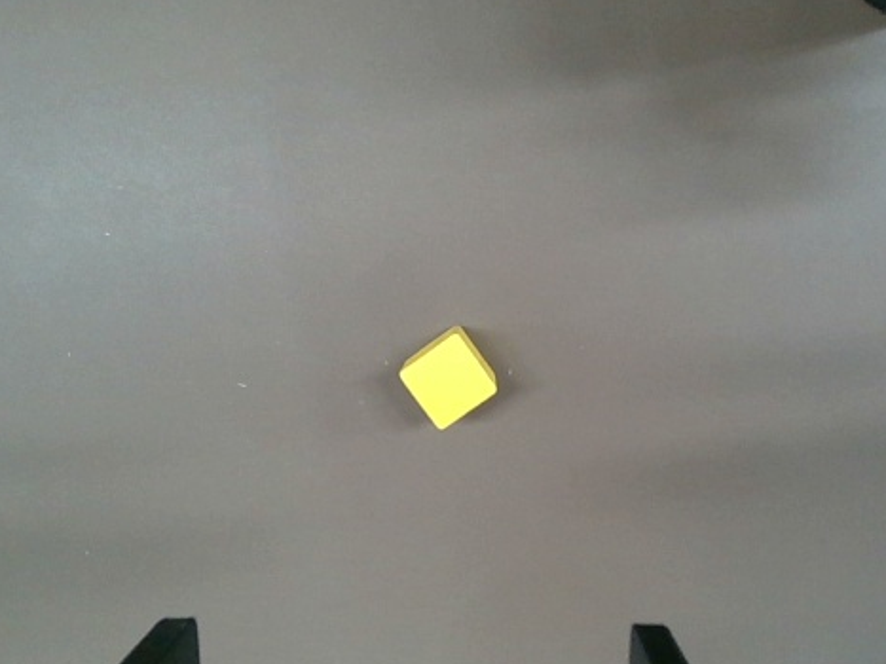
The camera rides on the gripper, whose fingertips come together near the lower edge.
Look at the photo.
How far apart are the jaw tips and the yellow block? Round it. 13 inches
